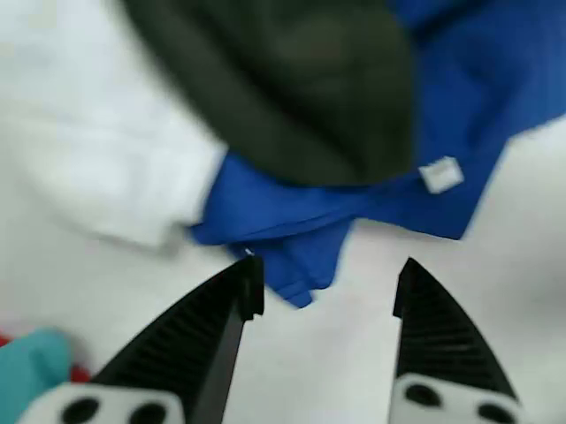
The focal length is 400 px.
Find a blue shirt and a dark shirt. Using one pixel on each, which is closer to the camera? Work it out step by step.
Blue shirt: pixel (354, 213), depth ≈ 19.4 cm
Dark shirt: pixel (301, 88), depth ≈ 17.0 cm
Comparison: 17.0 < 19.4
Answer: dark shirt
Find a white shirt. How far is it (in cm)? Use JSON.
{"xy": [107, 159], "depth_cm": 18.9}
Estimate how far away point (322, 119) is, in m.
0.177
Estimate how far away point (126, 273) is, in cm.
21.5
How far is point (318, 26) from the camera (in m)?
0.160
